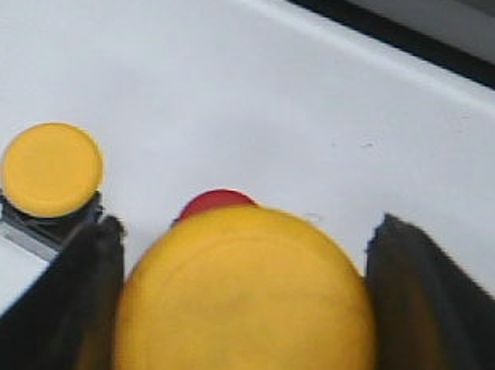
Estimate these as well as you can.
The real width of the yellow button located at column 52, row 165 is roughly 0.04 m.
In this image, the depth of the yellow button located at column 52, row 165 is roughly 0.30 m.
